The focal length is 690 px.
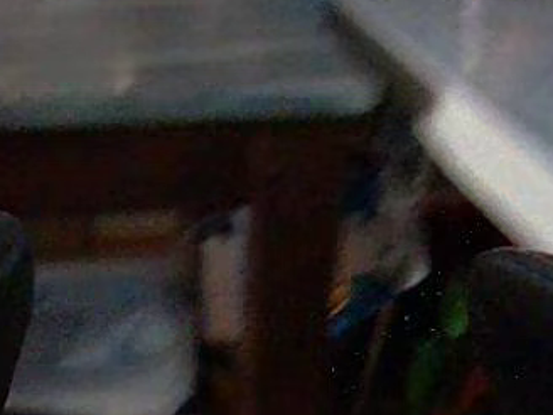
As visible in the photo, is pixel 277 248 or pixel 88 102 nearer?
pixel 88 102

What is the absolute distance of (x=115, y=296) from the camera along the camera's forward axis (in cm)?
92.6

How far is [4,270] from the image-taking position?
3.27 inches

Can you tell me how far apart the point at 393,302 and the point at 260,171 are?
0.504m

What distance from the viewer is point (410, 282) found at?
798mm

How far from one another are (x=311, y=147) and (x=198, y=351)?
519 millimetres

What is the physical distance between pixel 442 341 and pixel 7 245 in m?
0.866

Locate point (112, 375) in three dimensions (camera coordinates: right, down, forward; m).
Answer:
(-0.203, 0.208, 0.825)

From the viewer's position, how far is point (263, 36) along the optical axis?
477 mm

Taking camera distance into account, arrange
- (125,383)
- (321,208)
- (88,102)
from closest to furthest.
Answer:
(88,102) < (321,208) < (125,383)

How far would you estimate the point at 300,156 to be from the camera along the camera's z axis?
0.416 meters

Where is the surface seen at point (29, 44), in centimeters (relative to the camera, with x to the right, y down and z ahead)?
(-17.1, -11.3, 45.9)

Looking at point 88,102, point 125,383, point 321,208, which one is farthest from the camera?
point 125,383

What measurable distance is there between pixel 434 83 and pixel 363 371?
580 mm

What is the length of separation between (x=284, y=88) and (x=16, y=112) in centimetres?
15.1

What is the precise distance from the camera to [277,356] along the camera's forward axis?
1.657ft

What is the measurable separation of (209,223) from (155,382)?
0.211 meters

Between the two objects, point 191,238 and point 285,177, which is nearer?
point 285,177

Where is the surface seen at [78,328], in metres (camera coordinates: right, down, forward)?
(-0.266, 0.162, 0.891)

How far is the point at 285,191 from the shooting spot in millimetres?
431

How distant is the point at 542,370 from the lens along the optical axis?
0.086 m

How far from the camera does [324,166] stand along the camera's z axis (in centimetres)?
42.3

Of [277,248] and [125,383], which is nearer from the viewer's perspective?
[277,248]
